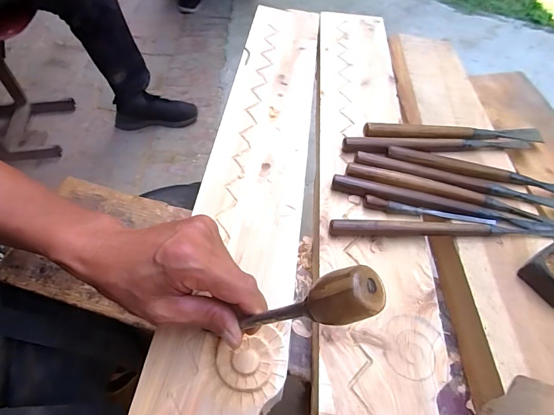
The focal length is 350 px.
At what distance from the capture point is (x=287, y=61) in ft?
1.798

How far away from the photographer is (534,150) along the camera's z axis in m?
0.482

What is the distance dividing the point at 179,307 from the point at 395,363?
0.646 ft

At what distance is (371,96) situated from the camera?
520mm

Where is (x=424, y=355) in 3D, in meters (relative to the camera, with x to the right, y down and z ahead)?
(0.133, 0.135, 0.320)

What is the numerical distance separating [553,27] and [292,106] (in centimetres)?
199.5

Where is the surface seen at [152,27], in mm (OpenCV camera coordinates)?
(-563, -812, 1588)

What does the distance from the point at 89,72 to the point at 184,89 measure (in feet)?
1.462

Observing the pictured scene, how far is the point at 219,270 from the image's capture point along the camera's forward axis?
0.800 feet

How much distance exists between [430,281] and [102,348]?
386 mm

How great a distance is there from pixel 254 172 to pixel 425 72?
0.345 meters

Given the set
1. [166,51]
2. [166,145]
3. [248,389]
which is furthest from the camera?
[166,51]

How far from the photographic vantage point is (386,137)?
0.445m

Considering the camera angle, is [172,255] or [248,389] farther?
[248,389]

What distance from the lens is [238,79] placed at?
0.523 meters

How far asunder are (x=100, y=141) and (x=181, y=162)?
1.073 ft

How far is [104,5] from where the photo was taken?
0.890 m

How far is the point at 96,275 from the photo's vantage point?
26.2 centimetres

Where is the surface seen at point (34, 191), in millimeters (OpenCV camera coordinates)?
(-211, -14, 306)

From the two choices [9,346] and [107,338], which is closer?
[9,346]

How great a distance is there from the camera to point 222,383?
0.296m

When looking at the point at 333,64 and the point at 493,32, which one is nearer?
the point at 333,64

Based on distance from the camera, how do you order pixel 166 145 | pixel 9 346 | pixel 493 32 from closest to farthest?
1. pixel 9 346
2. pixel 166 145
3. pixel 493 32
